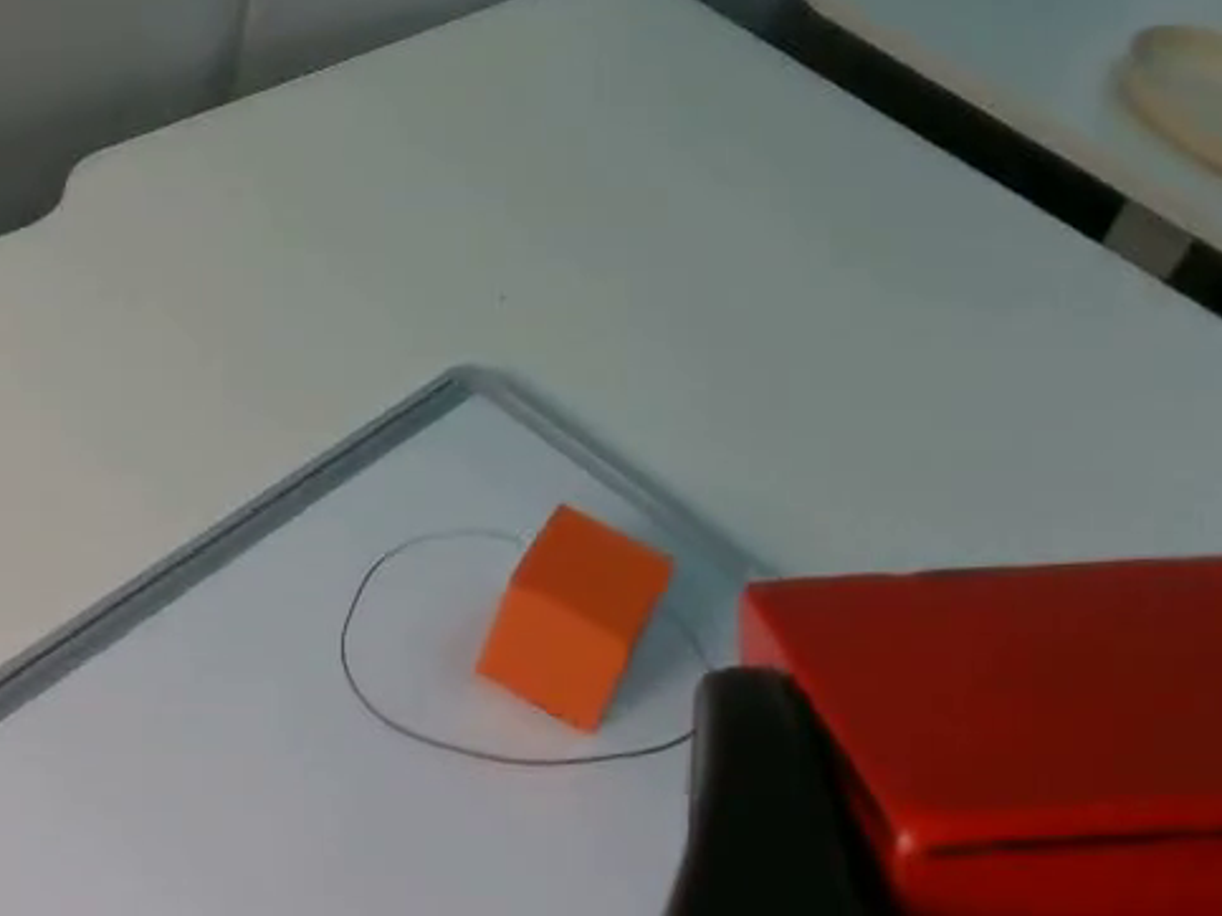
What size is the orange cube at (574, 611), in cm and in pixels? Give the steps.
Physical size ≈ 7.1 cm
Edge pixels: (529, 702), (615, 530)
Size in pixels = √((615 - 529)² + (702 - 530)²) = 192 px
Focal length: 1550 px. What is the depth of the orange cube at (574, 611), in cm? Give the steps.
Distance from the camera = focal length · physical size / size in pixels = 1550 · 7.1 / 192 = 57.3 cm
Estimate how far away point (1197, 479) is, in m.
0.808
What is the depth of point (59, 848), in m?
0.488
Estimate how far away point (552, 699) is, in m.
0.568
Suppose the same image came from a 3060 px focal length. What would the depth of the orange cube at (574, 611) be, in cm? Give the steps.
Distance from the camera = focal length · physical size / size in pixels = 3060 · 7.1 / 192 = 113.2 cm
